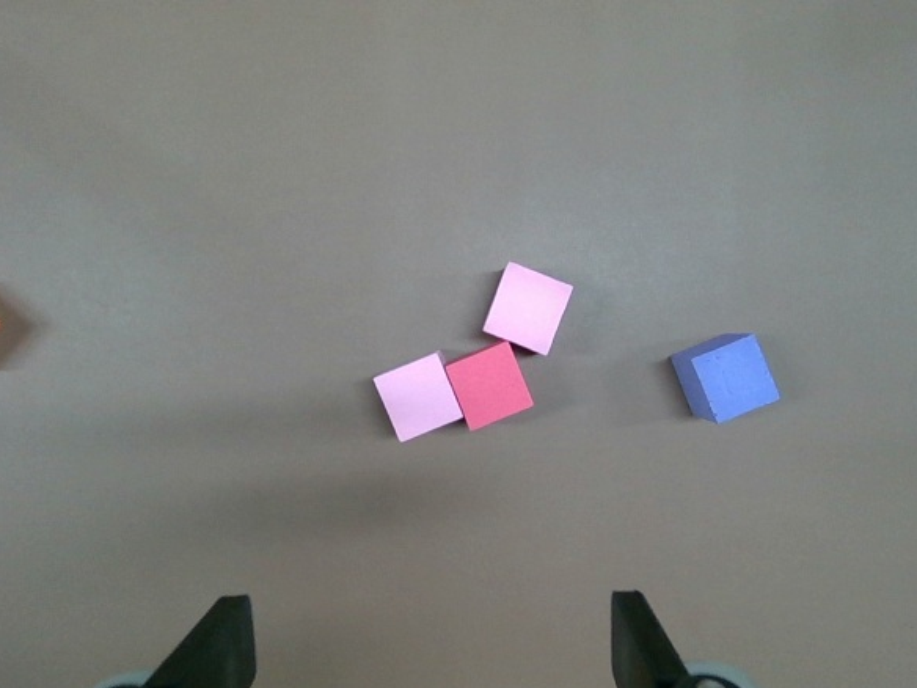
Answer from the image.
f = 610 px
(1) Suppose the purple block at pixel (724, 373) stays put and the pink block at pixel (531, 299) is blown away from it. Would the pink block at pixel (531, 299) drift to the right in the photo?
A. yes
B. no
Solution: B. no
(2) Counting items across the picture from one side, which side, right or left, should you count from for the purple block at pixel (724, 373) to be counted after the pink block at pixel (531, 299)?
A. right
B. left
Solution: B. left
